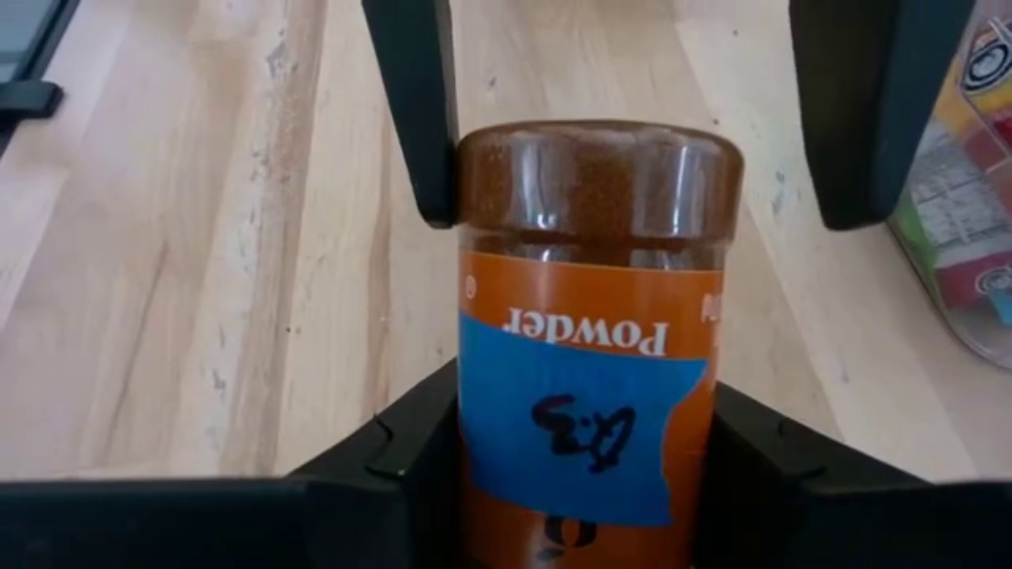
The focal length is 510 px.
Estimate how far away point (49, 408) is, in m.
0.228
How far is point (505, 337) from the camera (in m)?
0.071
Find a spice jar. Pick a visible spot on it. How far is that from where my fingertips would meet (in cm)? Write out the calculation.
Where the fingertips would meet: pixel (559, 374), depth ≈ 10.9 cm
Spice jar: pixel (598, 198), depth ≈ 6.5 cm
Ahead = object depth - fingertip depth = 6.5 - 10.9 = -4.4 cm
Right of the fingertips ≈ 0.1 cm
Down from the fingertips ≈ -3.0 cm
Total distance = √(ahead² + right² + down²) = √((-4.4)² + 0.1² + (-3.0)²) = 5.3 cm
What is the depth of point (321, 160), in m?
0.294
